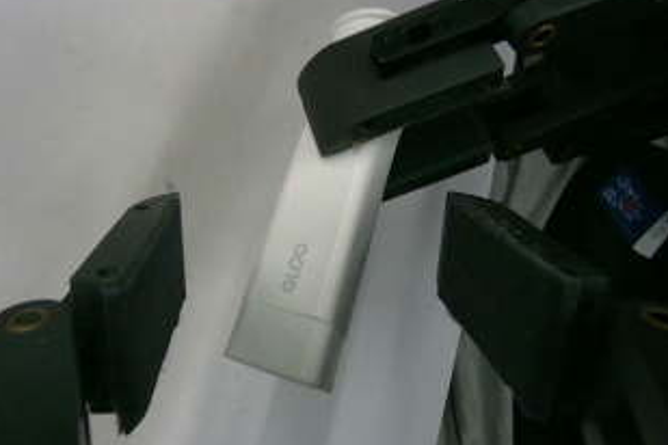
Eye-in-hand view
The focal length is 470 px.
I'm curious how wide the white glue stick at (318,266) is. [centimetres] Round it. Say it as you would aloud. Answer: two centimetres
How long is the white glue stick at (318,266), measured along its longest visible side, in centimetres? Round it. Say it as you would aloud. Answer: five centimetres
